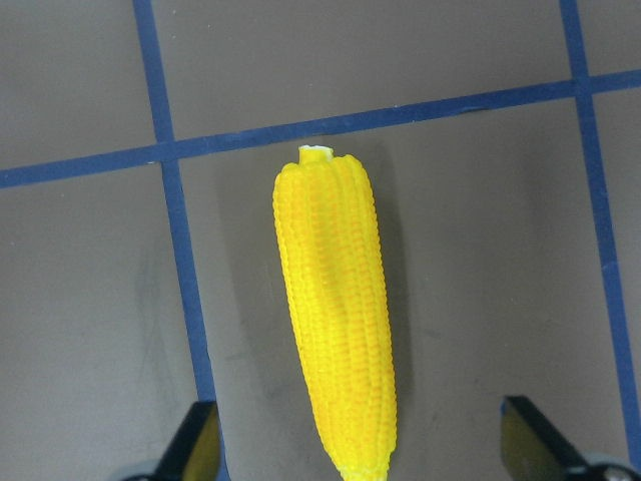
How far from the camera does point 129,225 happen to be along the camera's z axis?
256mm

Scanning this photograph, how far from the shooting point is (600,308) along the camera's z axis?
0.872 ft

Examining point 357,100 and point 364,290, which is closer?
point 364,290

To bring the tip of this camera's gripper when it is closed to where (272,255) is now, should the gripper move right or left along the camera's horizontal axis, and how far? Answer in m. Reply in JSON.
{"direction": "left", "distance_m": 0.039}

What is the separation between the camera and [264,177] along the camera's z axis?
0.257m

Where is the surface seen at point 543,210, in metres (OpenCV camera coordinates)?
(0.125, -0.018, 0.262)

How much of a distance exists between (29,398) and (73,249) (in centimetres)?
8.8

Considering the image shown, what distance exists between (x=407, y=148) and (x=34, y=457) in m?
0.271

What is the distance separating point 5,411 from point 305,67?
254 millimetres

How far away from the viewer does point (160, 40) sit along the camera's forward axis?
0.832ft

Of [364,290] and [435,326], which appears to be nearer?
[364,290]

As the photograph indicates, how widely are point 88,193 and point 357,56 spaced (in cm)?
16.6

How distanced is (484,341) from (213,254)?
0.160 m

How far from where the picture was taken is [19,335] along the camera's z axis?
0.843ft

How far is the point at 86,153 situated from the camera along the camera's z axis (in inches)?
10.00

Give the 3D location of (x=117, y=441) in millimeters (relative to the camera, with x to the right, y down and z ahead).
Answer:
(-115, 112, 260)

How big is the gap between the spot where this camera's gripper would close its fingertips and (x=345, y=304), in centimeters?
6.2

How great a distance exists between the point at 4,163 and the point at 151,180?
8.1 cm

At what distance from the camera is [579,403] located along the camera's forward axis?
268mm

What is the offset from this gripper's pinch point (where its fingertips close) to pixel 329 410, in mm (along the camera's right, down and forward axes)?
(-9, 23, 62)

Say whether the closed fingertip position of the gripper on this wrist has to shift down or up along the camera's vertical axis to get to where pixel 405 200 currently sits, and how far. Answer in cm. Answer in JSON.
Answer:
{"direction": "up", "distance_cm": 8.1}

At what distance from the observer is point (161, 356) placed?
0.259m

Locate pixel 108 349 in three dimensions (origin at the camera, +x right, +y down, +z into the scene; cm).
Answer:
(-11.9, 6.0, 25.8)

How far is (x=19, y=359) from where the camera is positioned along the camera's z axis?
0.257 metres
